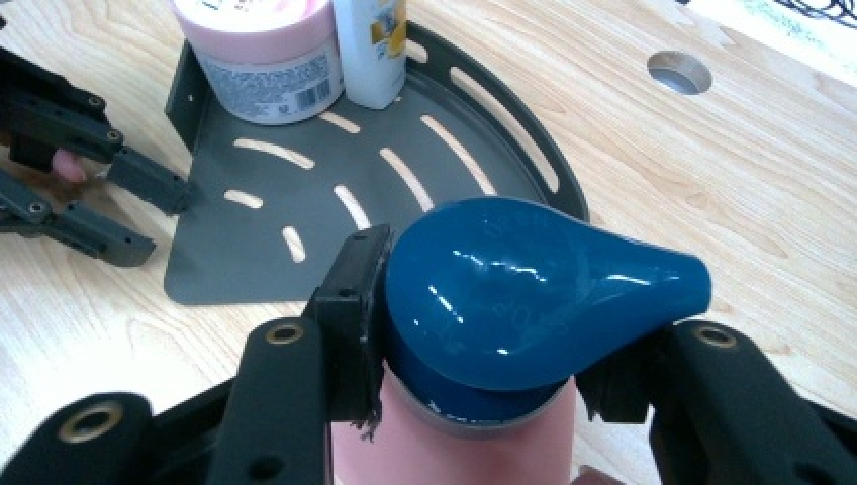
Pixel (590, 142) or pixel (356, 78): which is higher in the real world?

pixel (356, 78)

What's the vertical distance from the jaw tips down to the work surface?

roughly 12.1 cm

